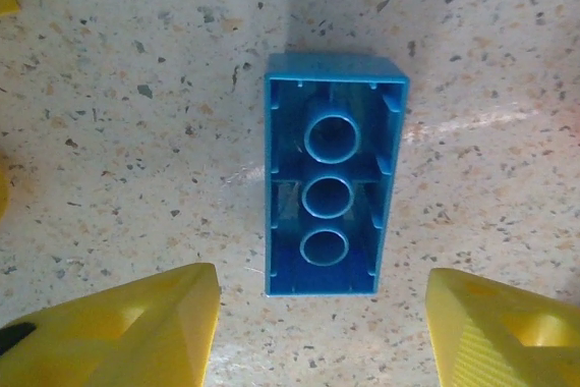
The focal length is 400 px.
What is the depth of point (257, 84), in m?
0.11
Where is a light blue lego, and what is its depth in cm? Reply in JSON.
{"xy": [335, 107], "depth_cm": 9.1}
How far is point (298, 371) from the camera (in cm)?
16.2
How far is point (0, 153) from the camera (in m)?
0.11
